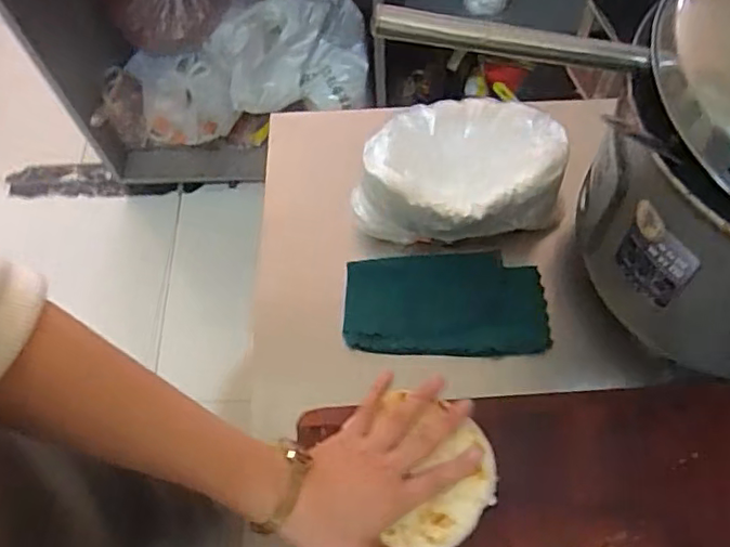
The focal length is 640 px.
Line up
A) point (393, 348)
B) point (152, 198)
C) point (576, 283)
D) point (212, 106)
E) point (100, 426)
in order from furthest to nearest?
point (152, 198) → point (212, 106) → point (576, 283) → point (393, 348) → point (100, 426)

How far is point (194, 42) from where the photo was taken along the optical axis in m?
1.436

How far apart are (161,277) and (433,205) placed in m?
1.316

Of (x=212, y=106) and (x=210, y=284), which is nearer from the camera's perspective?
(x=212, y=106)

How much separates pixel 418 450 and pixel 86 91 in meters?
1.407

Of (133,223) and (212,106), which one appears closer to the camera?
(212,106)

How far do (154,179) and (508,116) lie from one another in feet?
3.932

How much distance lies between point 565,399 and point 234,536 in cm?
45.0

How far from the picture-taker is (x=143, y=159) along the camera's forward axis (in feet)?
5.128

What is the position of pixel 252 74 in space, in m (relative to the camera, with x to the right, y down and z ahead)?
(-0.232, -0.412, 1.316)

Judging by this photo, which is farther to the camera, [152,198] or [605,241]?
[152,198]

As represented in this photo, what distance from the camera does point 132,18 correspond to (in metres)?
1.426

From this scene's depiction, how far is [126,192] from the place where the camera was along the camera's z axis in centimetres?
160.1

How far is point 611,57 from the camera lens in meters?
0.402

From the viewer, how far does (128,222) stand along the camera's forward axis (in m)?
1.641

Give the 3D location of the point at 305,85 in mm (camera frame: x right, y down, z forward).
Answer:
(-121, -385, 1299)

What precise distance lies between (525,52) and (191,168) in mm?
1293

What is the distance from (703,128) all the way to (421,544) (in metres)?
0.337

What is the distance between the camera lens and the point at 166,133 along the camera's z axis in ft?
4.851

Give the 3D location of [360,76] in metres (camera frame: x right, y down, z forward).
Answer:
(-0.010, -0.406, 1.310)

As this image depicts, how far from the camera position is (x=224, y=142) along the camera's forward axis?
5.065ft

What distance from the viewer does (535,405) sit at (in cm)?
53.6

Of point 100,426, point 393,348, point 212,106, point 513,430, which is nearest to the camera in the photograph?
point 100,426
